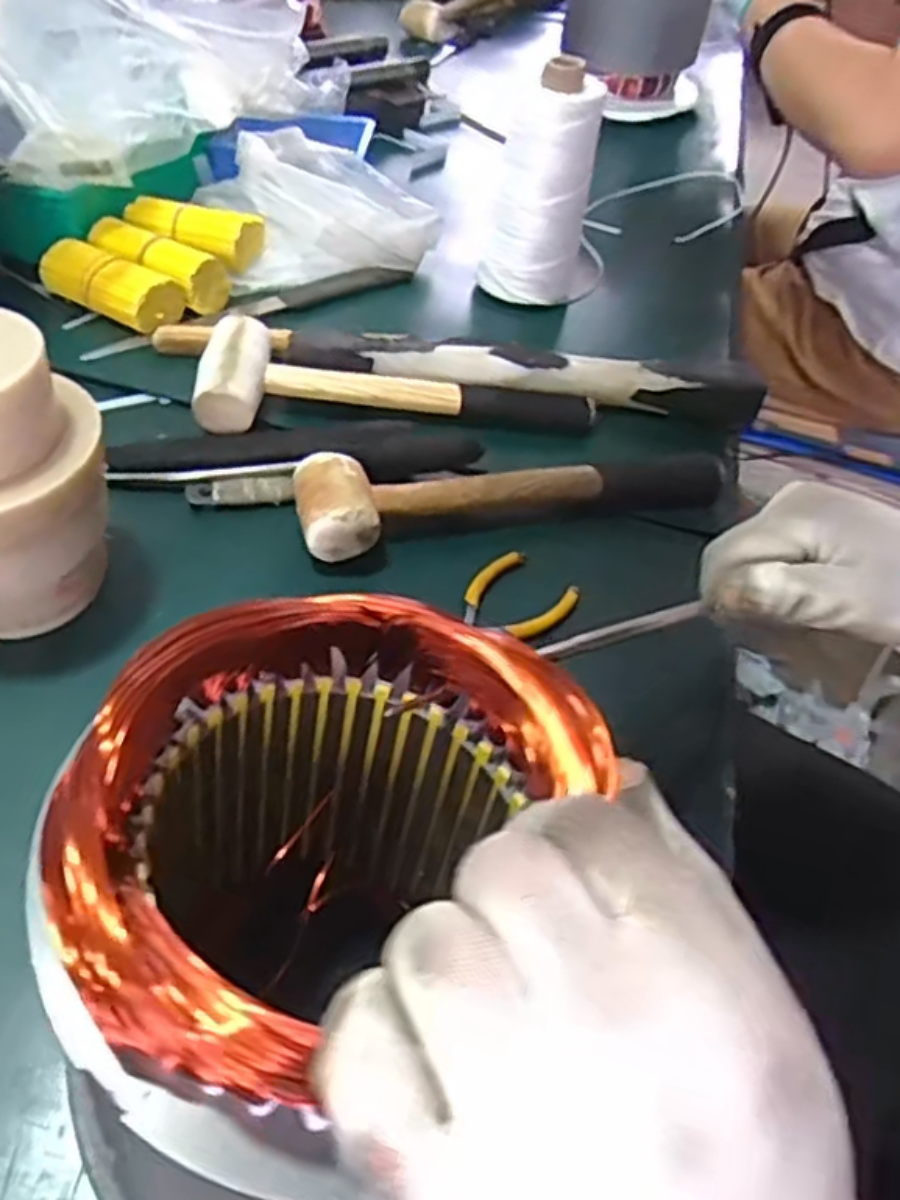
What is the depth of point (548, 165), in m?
0.647
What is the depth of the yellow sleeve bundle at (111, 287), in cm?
68.0
